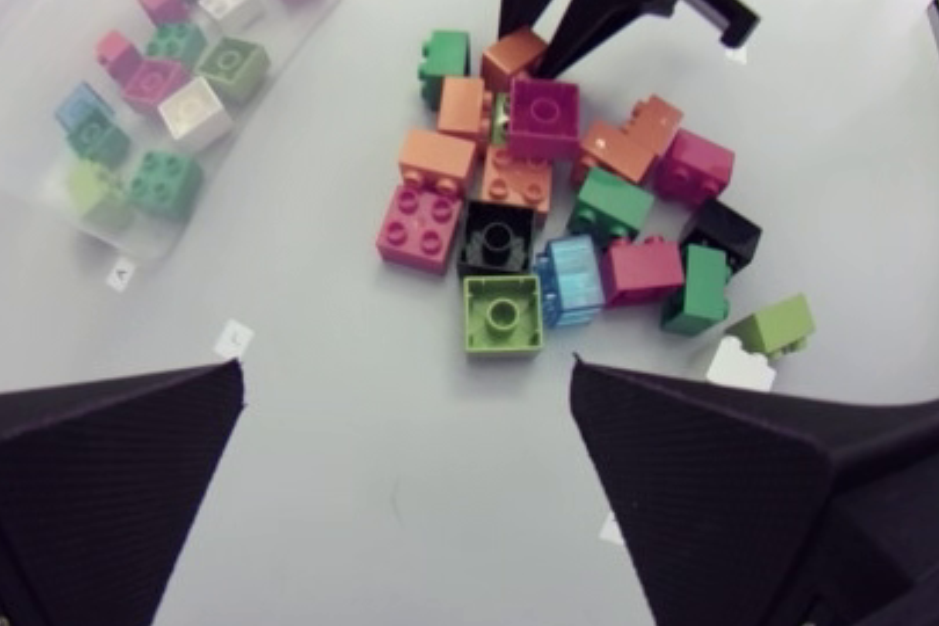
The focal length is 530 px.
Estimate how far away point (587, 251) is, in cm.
20.8
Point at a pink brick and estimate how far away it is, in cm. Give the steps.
Pixel: (413, 242)
Endpoints: (410, 264), (427, 192)
Size in pixels = √((427 - 410)² + (264 - 192)²) = 74 px
Physical size ≈ 3.4 cm
Depth = focal length × physical size / size in pixels = 530 × 3.4 / 74 = 24.4 cm
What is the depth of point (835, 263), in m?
0.217
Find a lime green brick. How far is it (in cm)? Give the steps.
Pixel: (501, 297)
Endpoints: (503, 277), (503, 355)
Size in pixels = 355 - 277 = 78 px
Physical size ≈ 3.3 cm
Depth = focal length × physical size / size in pixels = 530 × 3.3 / 78 = 22.4 cm
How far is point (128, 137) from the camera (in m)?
0.200
